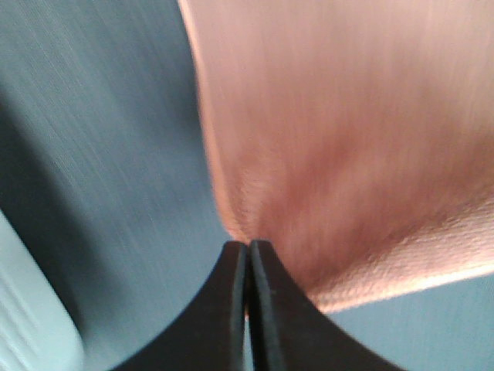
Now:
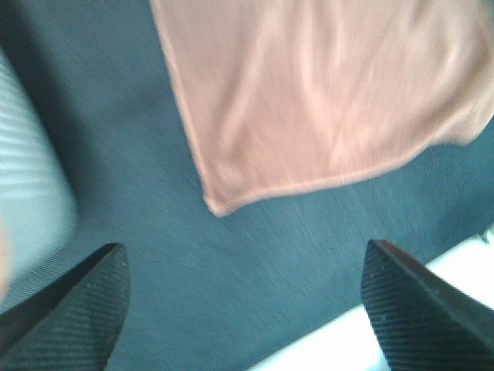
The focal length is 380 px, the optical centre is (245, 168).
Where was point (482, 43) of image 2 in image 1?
out of view
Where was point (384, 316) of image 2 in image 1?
on the gripper
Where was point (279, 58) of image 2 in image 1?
[412, 58]
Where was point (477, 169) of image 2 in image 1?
out of view
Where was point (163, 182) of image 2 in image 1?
[181, 267]
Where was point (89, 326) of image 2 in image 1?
on the gripper
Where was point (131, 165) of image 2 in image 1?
[128, 244]
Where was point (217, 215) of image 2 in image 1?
hidden
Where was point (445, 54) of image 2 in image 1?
out of view
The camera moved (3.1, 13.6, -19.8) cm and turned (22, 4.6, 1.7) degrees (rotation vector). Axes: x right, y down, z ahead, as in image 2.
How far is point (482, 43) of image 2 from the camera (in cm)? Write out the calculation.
In image 1: out of view, so can't triangulate
Depth by eye ~ 42.9 cm
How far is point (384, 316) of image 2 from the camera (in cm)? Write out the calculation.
In image 1: it moves with the camera, so can't triangulate
Depth by eye ~ 10.6 cm
